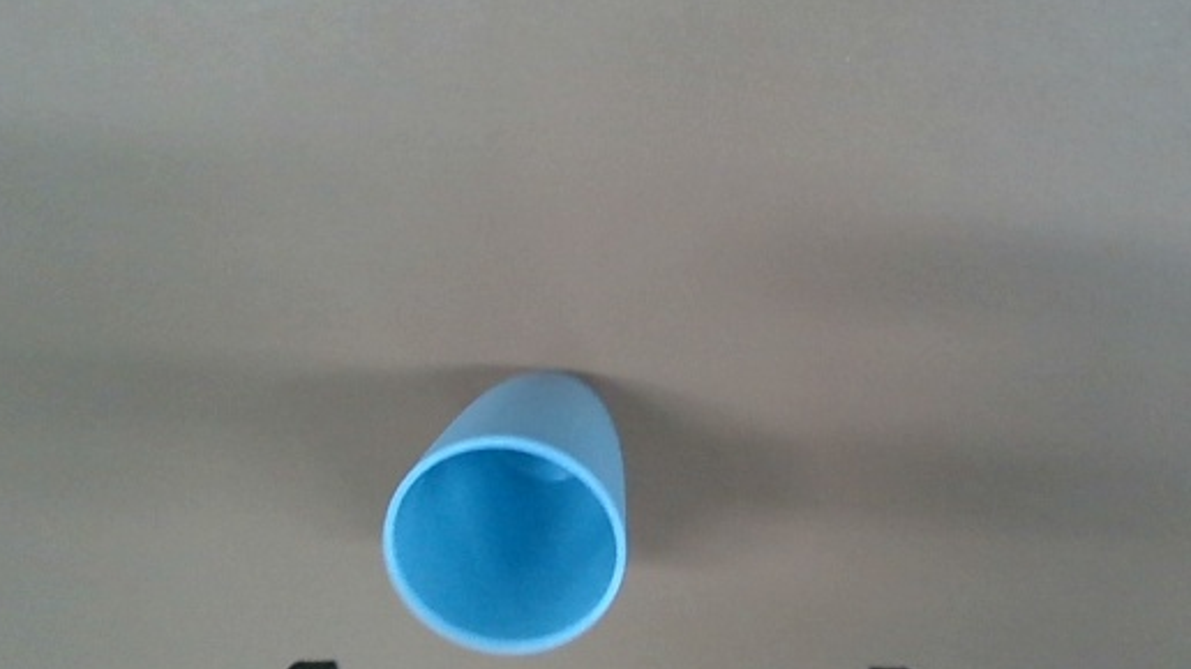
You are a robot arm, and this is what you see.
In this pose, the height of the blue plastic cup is 104 mm.
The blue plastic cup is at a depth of 354 mm.
